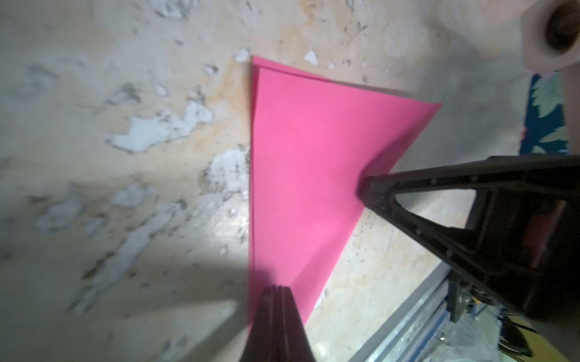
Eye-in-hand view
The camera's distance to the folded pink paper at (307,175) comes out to 99 millimetres.
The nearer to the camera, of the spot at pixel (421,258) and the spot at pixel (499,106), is the spot at pixel (421,258).
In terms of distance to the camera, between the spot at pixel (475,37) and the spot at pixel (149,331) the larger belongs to the spot at pixel (475,37).
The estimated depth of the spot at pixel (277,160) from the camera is 87 millimetres.
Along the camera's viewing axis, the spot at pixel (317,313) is 126 millimetres out.
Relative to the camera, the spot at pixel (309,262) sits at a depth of 111 millimetres.
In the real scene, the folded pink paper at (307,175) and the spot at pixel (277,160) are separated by 19 millimetres, point to point.
